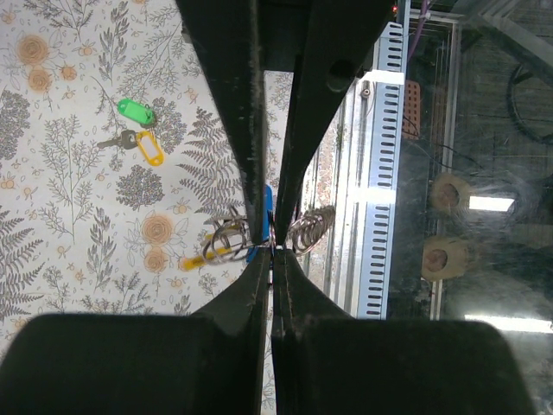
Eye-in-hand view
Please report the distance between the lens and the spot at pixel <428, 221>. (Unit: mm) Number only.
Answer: 459
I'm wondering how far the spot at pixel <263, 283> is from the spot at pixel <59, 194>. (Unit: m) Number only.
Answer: 0.443
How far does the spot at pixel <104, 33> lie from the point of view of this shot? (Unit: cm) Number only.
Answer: 44.3
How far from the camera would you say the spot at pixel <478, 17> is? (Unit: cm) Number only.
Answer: 47.3
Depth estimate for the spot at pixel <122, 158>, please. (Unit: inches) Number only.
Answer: 17.4
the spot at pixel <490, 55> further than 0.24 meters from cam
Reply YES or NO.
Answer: YES
